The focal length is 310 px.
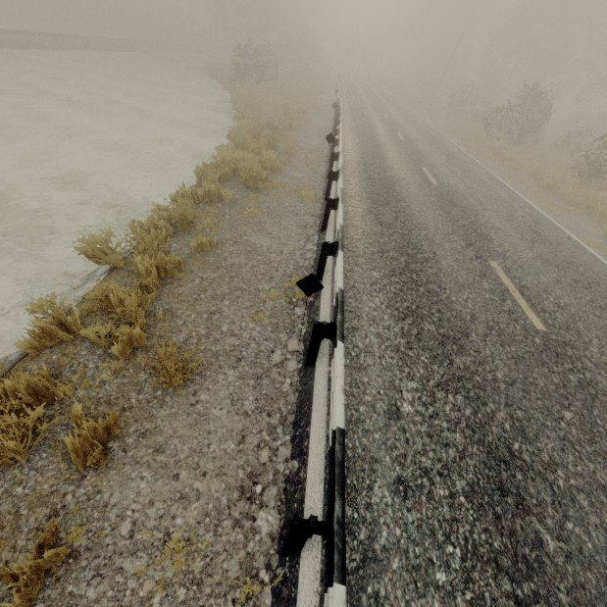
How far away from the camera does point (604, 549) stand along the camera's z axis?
2.82m

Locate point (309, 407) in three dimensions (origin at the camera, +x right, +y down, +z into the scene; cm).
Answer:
(7, 121, 368)

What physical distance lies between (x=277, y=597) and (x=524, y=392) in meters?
3.68

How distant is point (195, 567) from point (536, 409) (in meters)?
4.11

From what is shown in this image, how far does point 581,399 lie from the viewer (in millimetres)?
4142

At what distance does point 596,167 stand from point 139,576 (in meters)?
20.7

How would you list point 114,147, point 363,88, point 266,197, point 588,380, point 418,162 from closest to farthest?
point 588,380 → point 266,197 → point 114,147 → point 418,162 → point 363,88

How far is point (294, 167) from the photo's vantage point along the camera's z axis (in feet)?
36.8

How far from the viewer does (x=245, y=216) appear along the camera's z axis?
763cm

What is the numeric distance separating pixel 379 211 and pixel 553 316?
4.62m

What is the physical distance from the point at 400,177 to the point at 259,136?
6.87m

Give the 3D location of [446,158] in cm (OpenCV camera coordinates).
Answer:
(678, -688, 1475)

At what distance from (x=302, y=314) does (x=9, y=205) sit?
7.98 meters

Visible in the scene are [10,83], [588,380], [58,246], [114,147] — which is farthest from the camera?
[10,83]

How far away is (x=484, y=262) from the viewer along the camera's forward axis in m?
6.85

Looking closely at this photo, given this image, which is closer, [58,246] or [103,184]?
[58,246]

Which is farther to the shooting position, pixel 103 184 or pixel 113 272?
pixel 103 184

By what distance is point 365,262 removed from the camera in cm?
629

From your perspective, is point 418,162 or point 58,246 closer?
point 58,246

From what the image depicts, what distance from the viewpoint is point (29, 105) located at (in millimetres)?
14859

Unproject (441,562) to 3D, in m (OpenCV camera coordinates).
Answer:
(1.15, 2.15, 2.63)

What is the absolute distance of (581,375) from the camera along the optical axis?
4.50 metres

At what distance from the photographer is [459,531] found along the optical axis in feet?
9.22
